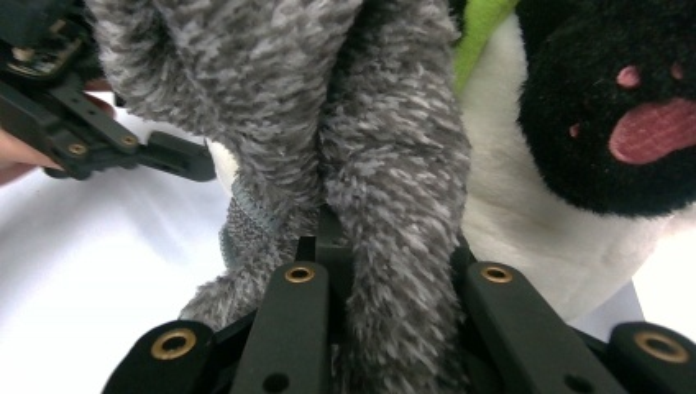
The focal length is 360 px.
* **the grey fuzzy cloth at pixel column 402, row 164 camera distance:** 3.0 in
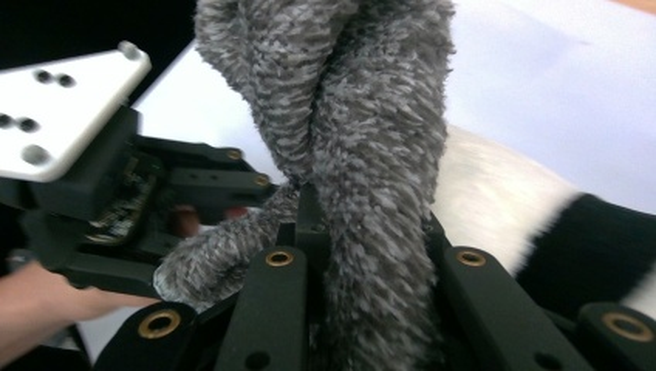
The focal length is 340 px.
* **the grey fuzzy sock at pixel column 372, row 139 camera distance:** 3.0 in
